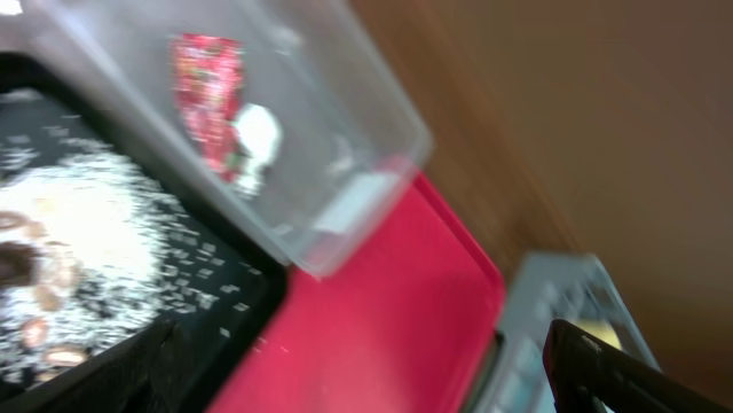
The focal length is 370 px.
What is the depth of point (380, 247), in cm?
44.7
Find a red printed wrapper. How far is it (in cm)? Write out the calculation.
Location: (207, 55)
Edges: (179, 108), (239, 105)
Apparent span = sqrt((239 - 179)^2 + (108 - 105)^2) = 60 px
Real span ≈ 5.1 cm
Depth = focal length * real span / apparent span = 370 * 5.1 / 60 = 31.4 cm
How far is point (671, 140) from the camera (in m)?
0.491
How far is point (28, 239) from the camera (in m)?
0.262
